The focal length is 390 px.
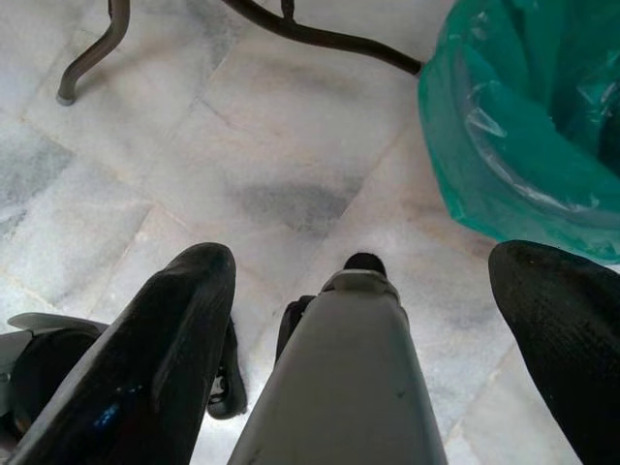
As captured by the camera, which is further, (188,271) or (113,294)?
(113,294)

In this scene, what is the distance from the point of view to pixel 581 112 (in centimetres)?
49.8

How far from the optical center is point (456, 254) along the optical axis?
1.970ft

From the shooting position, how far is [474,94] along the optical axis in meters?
0.35

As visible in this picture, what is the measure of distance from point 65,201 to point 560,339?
78.5 cm

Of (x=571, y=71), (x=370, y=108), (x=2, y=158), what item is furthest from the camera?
(x=2, y=158)

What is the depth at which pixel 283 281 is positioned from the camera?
629 mm

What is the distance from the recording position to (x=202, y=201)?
0.66m

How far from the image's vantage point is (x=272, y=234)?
0.64 m

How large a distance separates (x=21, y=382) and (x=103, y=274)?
384mm

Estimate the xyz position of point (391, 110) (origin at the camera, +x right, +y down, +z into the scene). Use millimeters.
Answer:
(129, -189, 629)

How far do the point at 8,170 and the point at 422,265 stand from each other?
75.0cm

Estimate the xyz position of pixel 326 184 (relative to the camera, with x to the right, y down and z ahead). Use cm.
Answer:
(2.5, -7.1, 63.2)

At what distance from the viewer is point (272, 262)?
63.3 centimetres

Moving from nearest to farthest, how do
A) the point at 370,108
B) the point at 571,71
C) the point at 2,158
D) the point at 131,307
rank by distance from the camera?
the point at 131,307 → the point at 571,71 → the point at 370,108 → the point at 2,158

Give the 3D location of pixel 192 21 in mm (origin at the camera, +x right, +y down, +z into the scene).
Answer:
(-210, -365, 687)

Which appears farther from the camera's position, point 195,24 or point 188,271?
point 195,24

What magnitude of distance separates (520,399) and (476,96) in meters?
0.47

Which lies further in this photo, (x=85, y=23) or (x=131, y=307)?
(x=85, y=23)

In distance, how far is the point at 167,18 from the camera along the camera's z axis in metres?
0.69

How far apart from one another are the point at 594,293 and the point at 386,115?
599 mm

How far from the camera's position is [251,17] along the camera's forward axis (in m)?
0.48

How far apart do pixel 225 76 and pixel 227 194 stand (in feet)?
0.67
